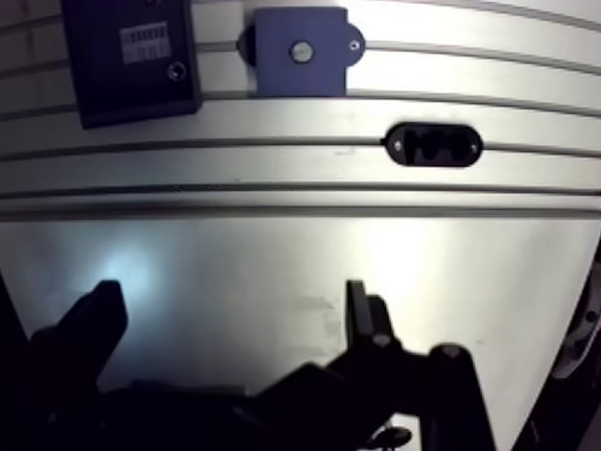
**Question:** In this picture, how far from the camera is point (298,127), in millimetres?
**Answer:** 455

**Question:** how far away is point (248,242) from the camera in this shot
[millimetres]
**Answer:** 505

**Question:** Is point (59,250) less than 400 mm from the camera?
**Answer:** No.

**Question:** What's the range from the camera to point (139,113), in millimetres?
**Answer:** 417

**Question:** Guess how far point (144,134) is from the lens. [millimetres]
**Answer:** 458

